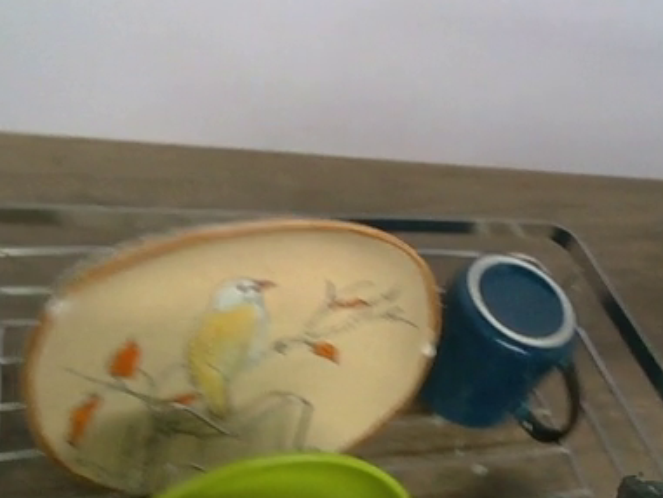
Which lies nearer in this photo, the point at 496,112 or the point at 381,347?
the point at 381,347

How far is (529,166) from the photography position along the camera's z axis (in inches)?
29.43

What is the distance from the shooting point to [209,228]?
10.08 inches

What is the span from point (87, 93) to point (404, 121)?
0.937ft

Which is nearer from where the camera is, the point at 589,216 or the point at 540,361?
the point at 540,361

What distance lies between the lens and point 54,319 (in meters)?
0.261

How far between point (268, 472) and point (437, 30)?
1.428 ft

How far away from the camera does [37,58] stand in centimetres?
51.0

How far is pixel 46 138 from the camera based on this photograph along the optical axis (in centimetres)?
56.3

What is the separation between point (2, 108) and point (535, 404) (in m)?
0.477

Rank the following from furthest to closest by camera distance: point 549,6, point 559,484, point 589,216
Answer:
point 589,216 → point 549,6 → point 559,484

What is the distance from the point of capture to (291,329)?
1.081 feet

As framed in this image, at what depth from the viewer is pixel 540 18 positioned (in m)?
0.602

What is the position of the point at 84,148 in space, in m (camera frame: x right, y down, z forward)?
(-0.209, -0.084, 0.569)

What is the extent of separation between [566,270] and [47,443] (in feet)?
1.626

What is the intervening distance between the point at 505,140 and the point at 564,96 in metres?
0.068

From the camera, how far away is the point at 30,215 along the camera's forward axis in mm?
357

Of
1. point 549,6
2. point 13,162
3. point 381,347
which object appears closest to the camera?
point 381,347

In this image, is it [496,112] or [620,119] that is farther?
[620,119]

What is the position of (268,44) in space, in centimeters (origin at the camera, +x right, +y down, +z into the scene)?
(-5.1, -16.4, 55.2)

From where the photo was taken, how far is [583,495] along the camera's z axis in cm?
47.6

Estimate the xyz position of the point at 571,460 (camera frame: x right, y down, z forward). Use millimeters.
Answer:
(173, 153, 492)

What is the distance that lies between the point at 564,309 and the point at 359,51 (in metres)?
0.279
